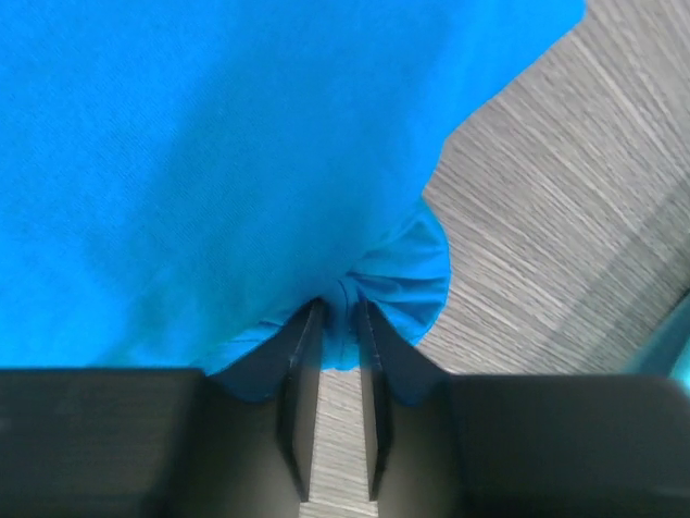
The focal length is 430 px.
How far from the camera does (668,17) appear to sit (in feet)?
0.48

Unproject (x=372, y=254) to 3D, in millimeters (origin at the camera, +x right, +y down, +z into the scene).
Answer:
(9, -2, 147)

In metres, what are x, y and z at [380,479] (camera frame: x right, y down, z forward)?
(0.006, 0.035, 0.068)

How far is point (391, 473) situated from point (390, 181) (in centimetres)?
8.5

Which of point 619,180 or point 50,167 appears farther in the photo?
point 619,180

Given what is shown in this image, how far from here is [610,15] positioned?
14.2 cm

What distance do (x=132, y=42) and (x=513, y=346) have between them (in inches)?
7.22

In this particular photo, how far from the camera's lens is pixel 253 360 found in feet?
0.29

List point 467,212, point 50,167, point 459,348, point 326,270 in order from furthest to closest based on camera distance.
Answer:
point 459,348, point 467,212, point 326,270, point 50,167

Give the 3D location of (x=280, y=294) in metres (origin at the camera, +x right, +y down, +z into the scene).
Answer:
(-0.020, 0.011, 0.134)

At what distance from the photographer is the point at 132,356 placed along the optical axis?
0.12 m

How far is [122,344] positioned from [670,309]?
248mm

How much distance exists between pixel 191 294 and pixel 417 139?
8.0cm

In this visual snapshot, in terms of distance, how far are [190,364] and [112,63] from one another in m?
0.09

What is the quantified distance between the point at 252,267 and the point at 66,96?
62 mm

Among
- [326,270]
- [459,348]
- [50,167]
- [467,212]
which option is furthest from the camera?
[459,348]

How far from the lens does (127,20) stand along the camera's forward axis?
96mm

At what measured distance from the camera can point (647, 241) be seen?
19.0 centimetres

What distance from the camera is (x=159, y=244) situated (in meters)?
0.12

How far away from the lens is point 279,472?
0.218 ft

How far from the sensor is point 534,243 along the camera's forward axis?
173 millimetres

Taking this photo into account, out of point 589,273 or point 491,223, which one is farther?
point 589,273

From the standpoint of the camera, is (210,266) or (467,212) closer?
(210,266)
